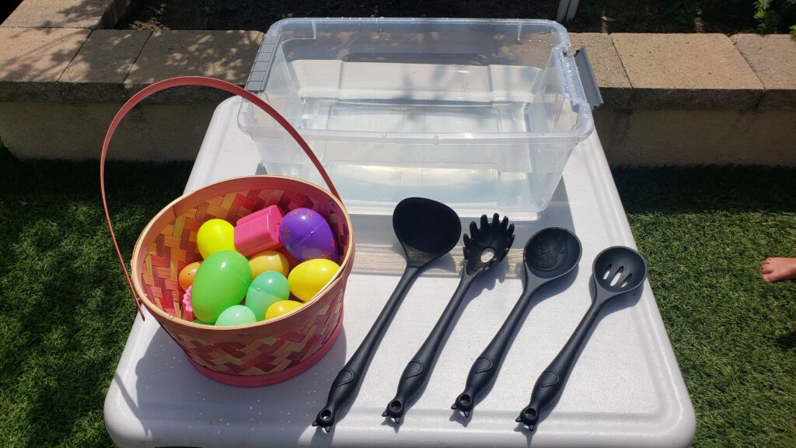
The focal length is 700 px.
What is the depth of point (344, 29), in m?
0.95
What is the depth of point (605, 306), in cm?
69.3
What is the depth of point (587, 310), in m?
0.69
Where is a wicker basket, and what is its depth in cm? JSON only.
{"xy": [179, 249], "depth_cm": 65.5}
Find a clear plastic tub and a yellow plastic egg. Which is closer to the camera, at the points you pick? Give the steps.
Clear plastic tub: at (422, 109), depth ≈ 93.8 cm
Yellow plastic egg: at (311, 278), depth ≈ 61.8 cm
Depths: 61.8 < 93.8
Answer: yellow plastic egg
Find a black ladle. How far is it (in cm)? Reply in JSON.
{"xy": [420, 250], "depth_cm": 73.5}
